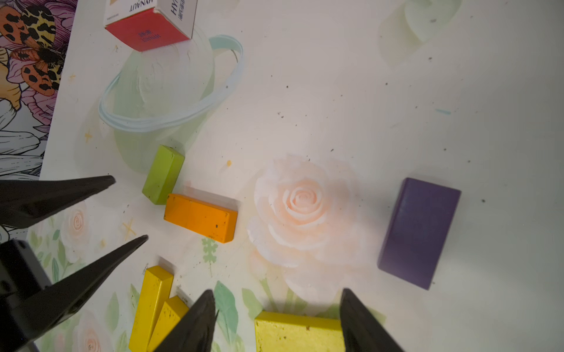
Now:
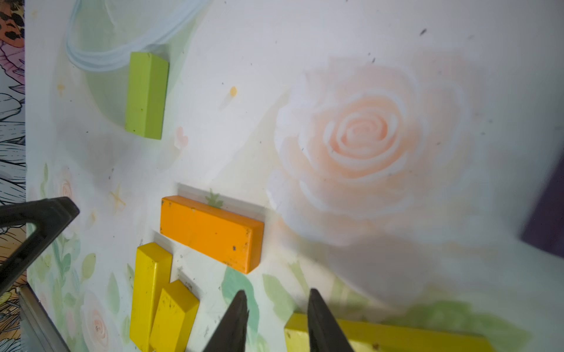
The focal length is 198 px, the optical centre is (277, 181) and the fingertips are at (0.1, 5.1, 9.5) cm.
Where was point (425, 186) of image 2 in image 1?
[335, 232]
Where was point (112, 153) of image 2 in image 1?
[128, 193]
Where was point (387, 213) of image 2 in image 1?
[317, 247]
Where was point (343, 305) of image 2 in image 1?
[293, 306]
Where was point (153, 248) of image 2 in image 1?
[158, 270]
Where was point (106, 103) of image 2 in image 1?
[129, 155]
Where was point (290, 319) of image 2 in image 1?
[259, 317]
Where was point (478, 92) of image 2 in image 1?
[357, 185]
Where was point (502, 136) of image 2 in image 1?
[367, 208]
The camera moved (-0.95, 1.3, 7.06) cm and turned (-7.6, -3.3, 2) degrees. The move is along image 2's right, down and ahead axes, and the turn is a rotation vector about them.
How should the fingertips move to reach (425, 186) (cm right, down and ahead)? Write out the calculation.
Match in image 1: (335, 232)
Lens distortion: small
Without the rotation = (335, 232) rotated by (7.6, 3.3, -2) degrees = (347, 203)
Disparity in x = 347 - 425 = -78 px
Pixels from centre = 347 - 277 = 70 px
Depth = (focal length * move right - pixels from centre * move ahead) / disparity = (198 * (-0.95) - 70 * 7.06) / (-78) = (-188.1 - 494.2) / (-78) = -682.3 / (-78) = 8.7 cm
Right of the camera = (x - centre x) * depth / focal length = (425 - 277) * 8.7 / 198 = 6.5 cm
Down from the camera = (y - centre y) * depth / focal length = (186 - 181) * 8.7 / 198 = 0.2 cm
From the fingertips = (right, down, depth) - fingertips = (6.5, 0.2, 8.7) - (0.1, 5.1, 9.5) = (6.4, -4.9, -0.8) cm
Between the fingers? no
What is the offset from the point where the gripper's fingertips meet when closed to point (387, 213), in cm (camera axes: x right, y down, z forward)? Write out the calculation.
Match in image 1: (317, 247)
Lens distortion: small
Without the rotation = (317, 247) rotated by (7.6, 3.3, -2) degrees = (329, 218)
Disparity in x = 329 - 387 = -58 px
Pixels from centre = 329 - 277 = 52 px
Depth = (focal length * move right - pixels from centre * move ahead) / disparity = (198 * (-0.95) - 52 * 7.06) / (-58) = (-188.1 - 367.12) / (-58) = -555.22 / (-58) = 9.6 cm
Right of the camera ~ 5.4 cm
Down from the camera ~ 1.4 cm
From the fingertips = (right, down, depth) - fingertips = (5.4, 1.4, 9.6) - (0.1, 5.1, 9.5) = (5.3, -3.7, 0.1) cm
Between the fingers? no
